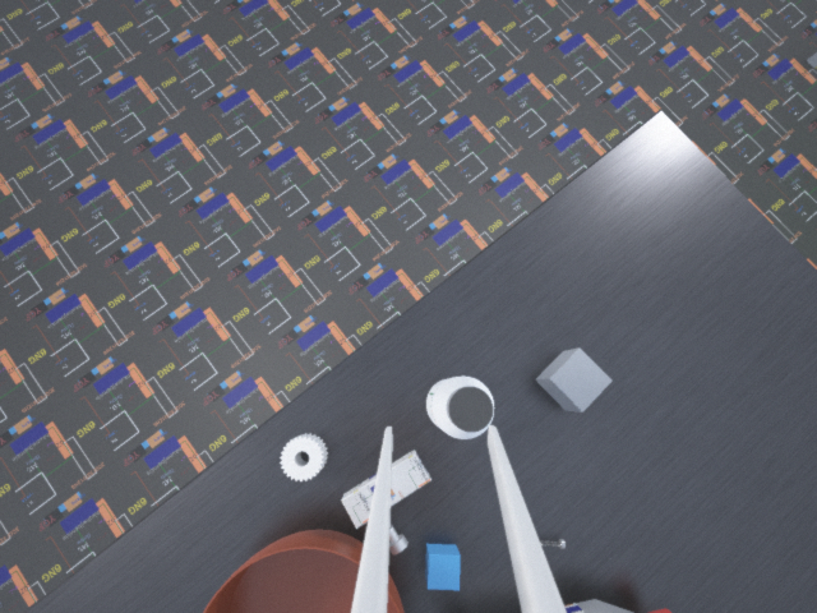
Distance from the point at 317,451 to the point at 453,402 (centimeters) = 13
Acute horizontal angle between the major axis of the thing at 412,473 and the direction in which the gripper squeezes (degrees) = 30
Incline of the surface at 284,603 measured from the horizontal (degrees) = 0
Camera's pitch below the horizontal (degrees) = 79
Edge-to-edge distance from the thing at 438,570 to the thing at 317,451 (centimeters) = 11
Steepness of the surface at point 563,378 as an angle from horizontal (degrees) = 1
